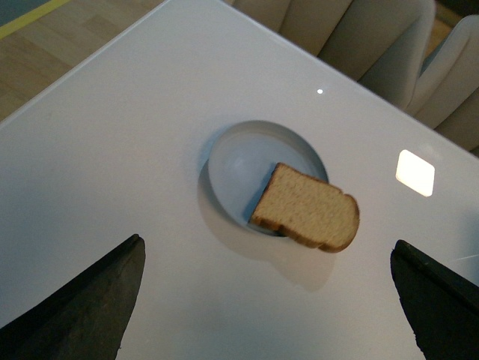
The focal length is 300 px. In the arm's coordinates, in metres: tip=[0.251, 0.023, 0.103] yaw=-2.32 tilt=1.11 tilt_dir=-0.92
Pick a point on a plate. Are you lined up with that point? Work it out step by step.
Plate: pixel (239, 160)
Where the gripper would land if lowered vertically: (157, 330)
Offset right in the image ≈ 0.087 m
Offset up in the image ≈ 0.244 m
Image right, in the arm's axes = (cos(yaw), sin(yaw)) = (cos(-2.32), sin(-2.32)) = (-0.681, -0.732)
Image up, in the arm's axes = (-sin(yaw), cos(yaw)) = (0.732, -0.681)
Move = offset right × image right + offset up × image up = 0.087 × (-0.681, -0.732) + 0.244 × (0.732, -0.681) = (0.119, -0.230) m
Target = tip + move = (0.251, 0.023) + (0.119, -0.230) = (0.370, -0.207) m
Distance to move = √(0.119² + (-0.230)²) = 0.259 m
Lined up (within 0.02 m)? 0.259 ≥ 0.02, so no
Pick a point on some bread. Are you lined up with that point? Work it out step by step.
Bread: pixel (307, 216)
Where the gripper would land if lowered vertically: (157, 330)
Offset right in the image ≈ 0.178 m
Offset up in the image ≈ 0.149 m
Image right, in the arm's axes = (cos(yaw), sin(yaw)) = (cos(-2.32), sin(-2.32)) = (-0.681, -0.732)
Image up, in the arm's axes = (-sin(yaw), cos(yaw)) = (0.732, -0.681)
Move = offset right × image right + offset up × image up = 0.178 × (-0.681, -0.732) + 0.149 × (0.732, -0.681) = (-0.012, -0.232) m
Target = tip + move = (0.251, 0.023) + (-0.012, -0.232) = (0.239, -0.209) m
Distance to move = √((-0.012)² + (-0.232)²) = 0.232 m
Lined up (within 0.02 m)? 0.232 ≥ 0.02, so no
